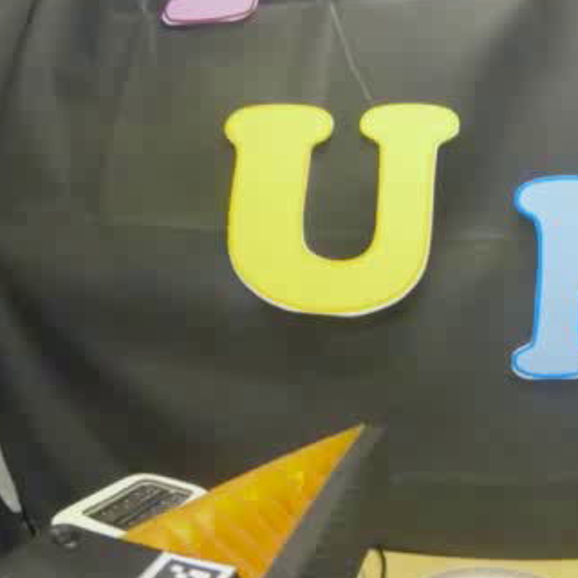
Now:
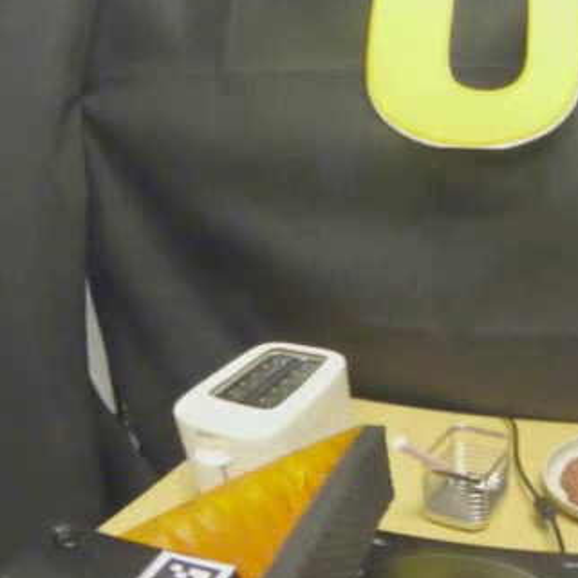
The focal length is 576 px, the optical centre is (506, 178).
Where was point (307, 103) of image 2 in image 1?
[178, 258]
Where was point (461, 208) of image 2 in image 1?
[317, 365]
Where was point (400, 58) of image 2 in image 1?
[258, 225]
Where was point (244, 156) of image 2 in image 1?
[120, 301]
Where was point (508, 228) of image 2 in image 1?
[363, 386]
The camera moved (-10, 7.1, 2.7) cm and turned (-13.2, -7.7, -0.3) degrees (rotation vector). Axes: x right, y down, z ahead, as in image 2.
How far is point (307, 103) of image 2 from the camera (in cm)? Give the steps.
In image 1: (178, 258)
Lens distortion: too large to triangulate
Estimated depth ≈ 80.6 cm
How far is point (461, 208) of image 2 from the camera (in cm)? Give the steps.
In image 1: (317, 365)
Lens distortion: too large to triangulate
Estimated depth ≈ 80.2 cm
